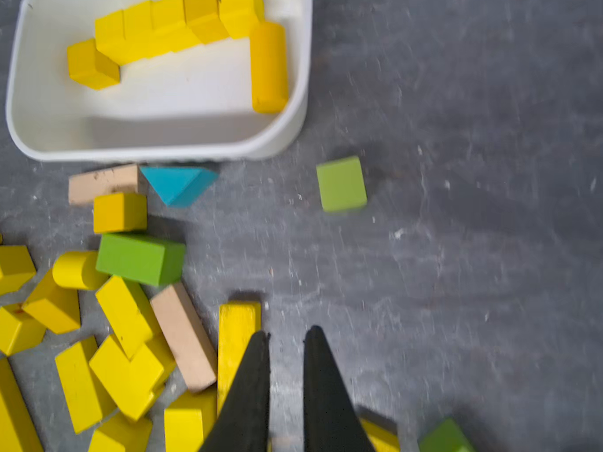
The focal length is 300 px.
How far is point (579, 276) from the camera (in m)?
0.19
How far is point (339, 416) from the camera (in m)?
0.06
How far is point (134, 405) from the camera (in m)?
0.23
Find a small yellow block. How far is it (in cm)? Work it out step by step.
Position in the image: (94, 70)
Edge pixels: (69, 73), (109, 59)
Size in pixels = √((109 − 69)² + (73 − 59)²) = 42 px
Actual size ≈ 3.7 cm
Depth = focal length × actual size / size in pixels = 300 × 3.7 / 42 = 26.4 cm
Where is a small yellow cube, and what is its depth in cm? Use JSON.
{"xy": [121, 208], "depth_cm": 24.3}
